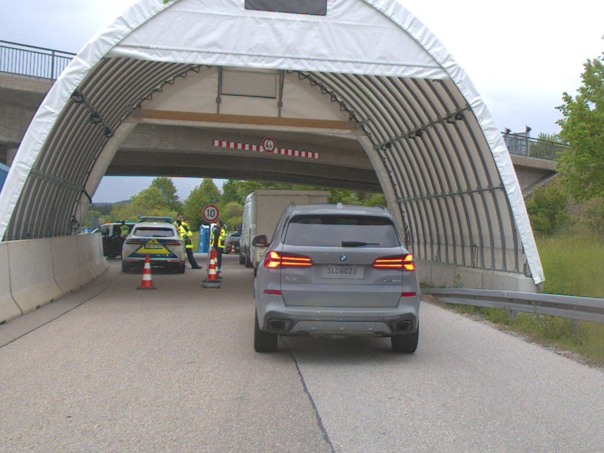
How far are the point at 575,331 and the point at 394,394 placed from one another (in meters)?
5.18

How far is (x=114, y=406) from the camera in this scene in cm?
705

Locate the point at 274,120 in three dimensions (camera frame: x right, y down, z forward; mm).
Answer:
(-858, -3182, 26004)

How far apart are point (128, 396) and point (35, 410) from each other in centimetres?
80

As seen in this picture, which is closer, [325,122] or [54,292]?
[54,292]

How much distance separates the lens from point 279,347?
9633 mm

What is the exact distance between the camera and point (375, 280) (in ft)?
30.0

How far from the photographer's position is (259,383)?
7.92 meters

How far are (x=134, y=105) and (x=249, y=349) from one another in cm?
1590

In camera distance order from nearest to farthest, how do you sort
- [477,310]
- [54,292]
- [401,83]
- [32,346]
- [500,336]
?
[32,346] → [500,336] → [477,310] → [54,292] → [401,83]

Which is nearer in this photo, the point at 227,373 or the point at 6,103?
the point at 227,373

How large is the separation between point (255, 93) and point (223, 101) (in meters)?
1.01

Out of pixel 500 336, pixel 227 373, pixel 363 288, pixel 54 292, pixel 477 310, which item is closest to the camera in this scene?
pixel 227 373

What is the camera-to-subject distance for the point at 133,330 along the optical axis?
471 inches

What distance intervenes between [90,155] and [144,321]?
37.0 feet

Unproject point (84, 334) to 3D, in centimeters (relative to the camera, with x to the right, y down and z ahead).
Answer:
(-293, 140, 1151)

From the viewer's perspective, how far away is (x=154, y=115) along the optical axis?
2548cm

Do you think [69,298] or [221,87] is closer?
[69,298]

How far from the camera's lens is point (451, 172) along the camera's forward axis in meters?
20.8

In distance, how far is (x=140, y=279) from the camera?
75.7ft

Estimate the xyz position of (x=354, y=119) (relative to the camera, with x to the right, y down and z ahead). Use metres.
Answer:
(1.70, -3.29, 26.48)

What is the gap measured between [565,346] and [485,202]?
8.43m

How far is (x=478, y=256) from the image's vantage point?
20.5 meters
